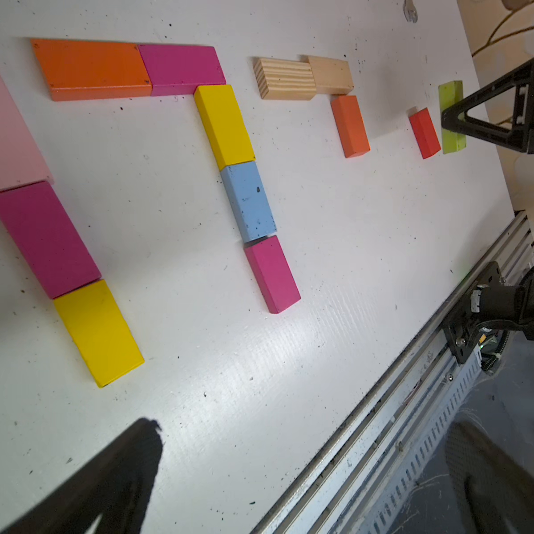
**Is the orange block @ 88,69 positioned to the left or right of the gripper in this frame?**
For the orange block @ 88,69, it's left.

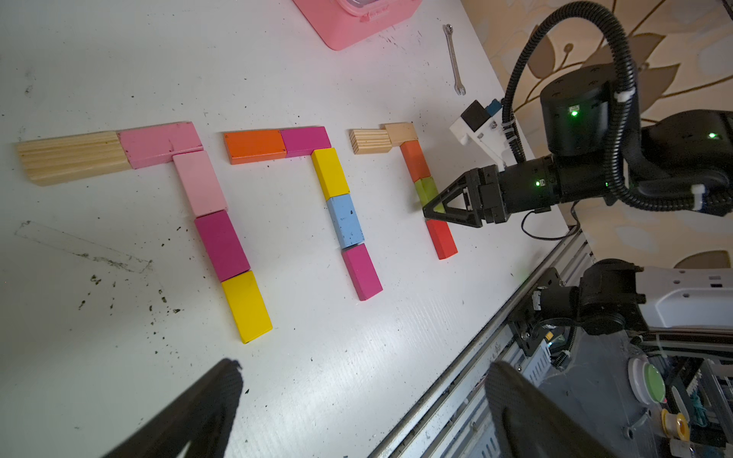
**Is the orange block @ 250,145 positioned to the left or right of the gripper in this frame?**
For the orange block @ 250,145, it's left.

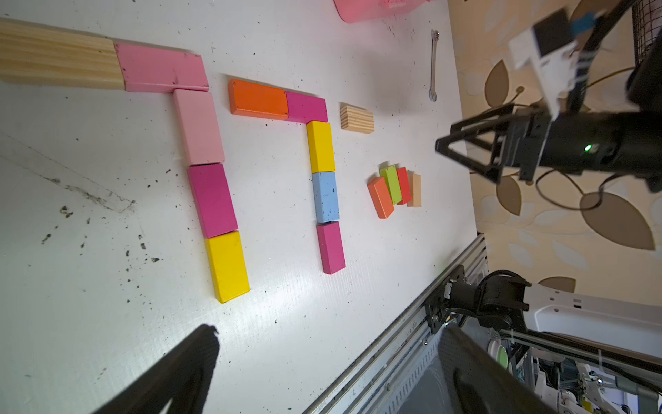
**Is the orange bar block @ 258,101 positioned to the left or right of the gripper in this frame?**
For the orange bar block @ 258,101, it's left.

